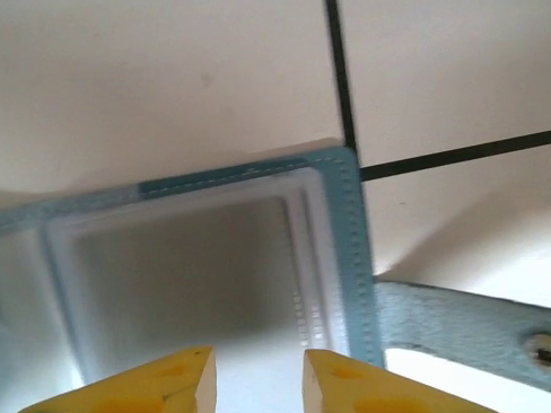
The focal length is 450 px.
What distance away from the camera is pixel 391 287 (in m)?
0.13

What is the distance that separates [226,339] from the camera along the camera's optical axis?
124 millimetres

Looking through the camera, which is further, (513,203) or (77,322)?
(513,203)

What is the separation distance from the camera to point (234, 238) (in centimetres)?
12.1

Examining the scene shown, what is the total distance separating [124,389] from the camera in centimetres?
7.0

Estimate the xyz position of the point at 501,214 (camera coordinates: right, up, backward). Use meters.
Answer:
(0.067, -0.003, -0.136)

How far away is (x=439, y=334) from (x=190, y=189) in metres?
0.08

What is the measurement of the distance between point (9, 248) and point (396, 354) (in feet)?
0.38

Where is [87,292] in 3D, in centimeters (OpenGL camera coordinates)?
(-4.9, -2.3, -11.4)

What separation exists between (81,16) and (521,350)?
133 mm

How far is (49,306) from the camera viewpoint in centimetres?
11.4

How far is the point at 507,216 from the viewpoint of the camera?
0.14 metres

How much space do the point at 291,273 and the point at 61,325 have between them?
63 millimetres

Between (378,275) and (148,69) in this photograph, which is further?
(378,275)

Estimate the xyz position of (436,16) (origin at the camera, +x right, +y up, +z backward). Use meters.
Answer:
(0.043, 0.051, -0.121)

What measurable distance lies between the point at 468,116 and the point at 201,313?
93 millimetres

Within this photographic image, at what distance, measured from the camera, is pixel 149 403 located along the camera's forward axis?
0.07m

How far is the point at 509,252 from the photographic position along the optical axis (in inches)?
5.47

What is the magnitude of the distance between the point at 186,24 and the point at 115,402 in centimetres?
8.8

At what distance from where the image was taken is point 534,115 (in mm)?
132

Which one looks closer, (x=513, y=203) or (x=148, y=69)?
(x=148, y=69)
